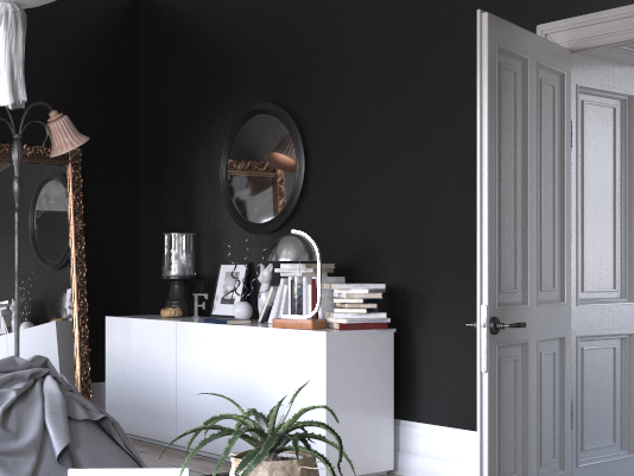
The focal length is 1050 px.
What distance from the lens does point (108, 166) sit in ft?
27.6

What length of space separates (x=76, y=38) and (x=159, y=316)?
2.33 metres

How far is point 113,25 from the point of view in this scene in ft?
27.8

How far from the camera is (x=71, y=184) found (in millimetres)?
8087

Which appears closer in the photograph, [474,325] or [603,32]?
[474,325]

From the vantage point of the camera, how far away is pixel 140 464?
17.4ft

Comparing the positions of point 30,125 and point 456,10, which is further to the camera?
point 30,125

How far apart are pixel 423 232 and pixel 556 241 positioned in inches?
41.9

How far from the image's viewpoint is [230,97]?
7.73m

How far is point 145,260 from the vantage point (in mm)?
8531

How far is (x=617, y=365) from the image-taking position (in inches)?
236

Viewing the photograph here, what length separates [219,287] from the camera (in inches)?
303

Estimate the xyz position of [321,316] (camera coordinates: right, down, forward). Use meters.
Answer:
(0.02, 0.48, 6.46)

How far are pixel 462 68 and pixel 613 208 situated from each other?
3.74 feet

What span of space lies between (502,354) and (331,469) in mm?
2397

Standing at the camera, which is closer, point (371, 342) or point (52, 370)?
point (52, 370)

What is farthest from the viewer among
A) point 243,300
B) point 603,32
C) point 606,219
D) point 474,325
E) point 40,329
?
point 40,329

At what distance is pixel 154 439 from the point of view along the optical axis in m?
7.25

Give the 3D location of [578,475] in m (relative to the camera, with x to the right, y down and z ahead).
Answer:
(1.36, 1.25, 5.67)

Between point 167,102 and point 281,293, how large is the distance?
7.67 feet

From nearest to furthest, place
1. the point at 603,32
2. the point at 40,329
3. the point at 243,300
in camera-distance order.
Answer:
the point at 603,32 < the point at 243,300 < the point at 40,329

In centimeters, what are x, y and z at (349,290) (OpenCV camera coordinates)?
(19, 31, 627)

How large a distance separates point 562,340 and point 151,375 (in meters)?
3.01
